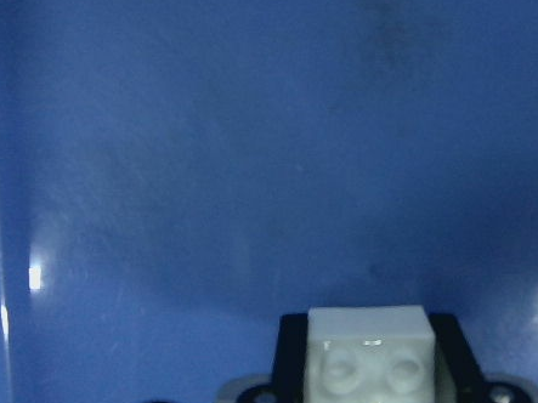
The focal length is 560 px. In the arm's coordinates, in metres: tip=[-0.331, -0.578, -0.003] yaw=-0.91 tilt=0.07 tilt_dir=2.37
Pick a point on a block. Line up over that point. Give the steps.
Block: pixel (371, 355)
Going straight down, the gripper lands at: (373, 343)
Offset right in the image ≈ 0.000 m
Offset up in the image ≈ 0.010 m (measured in the arm's xy plane; from this camera angle, the point appears below the landing spot)
Image right, in the arm's axes = (cos(yaw), sin(yaw)) = (cos(-0.91), sin(-0.91)) = (0.614, -0.790)
Image up, in the arm's axes = (-sin(yaw), cos(yaw)) = (0.790, 0.614)
Move = offset right × image right + offset up × image up = 0.000 × (0.614, -0.790) + 0.010 × (0.790, 0.614) = (0.008, 0.006) m
Goal = tip + move = (-0.331, -0.578) + (0.008, 0.006) = (-0.323, -0.572) m
Length of the move = √(0.008² + 0.006²) = 0.010 m
Lined up before moving (within 0.02 m)? 0.010 < 0.02, so yes
